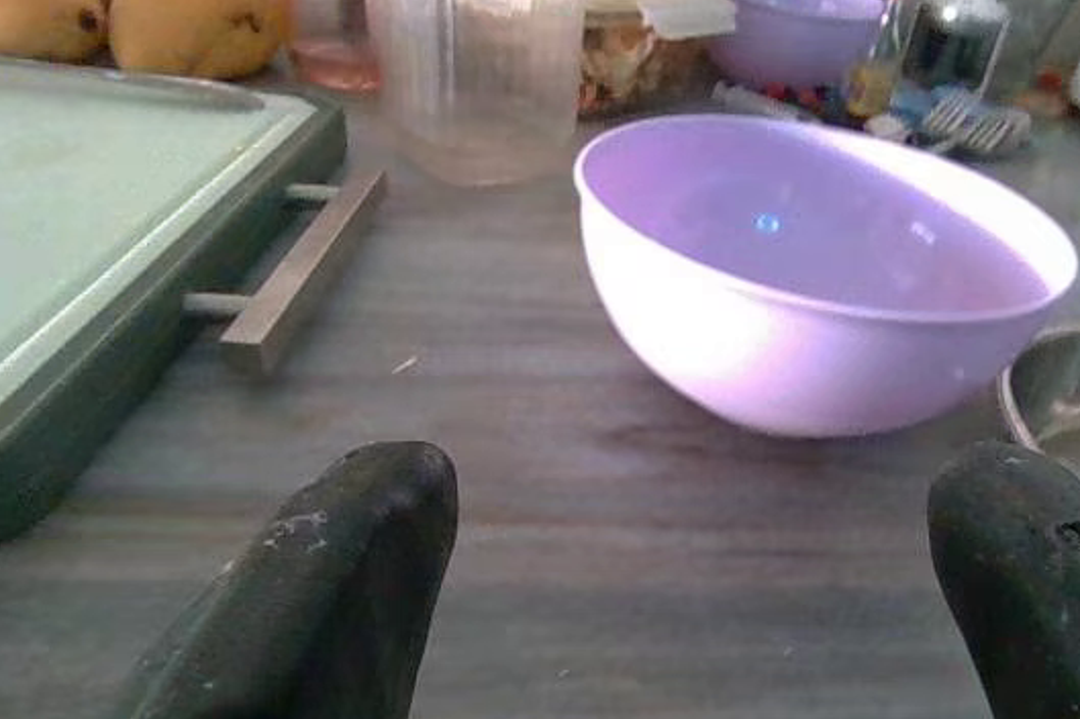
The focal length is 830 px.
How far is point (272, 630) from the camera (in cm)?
6.1
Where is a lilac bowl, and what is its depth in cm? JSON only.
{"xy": [821, 266], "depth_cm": 28.2}
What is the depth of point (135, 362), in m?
0.218
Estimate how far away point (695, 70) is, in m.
0.530
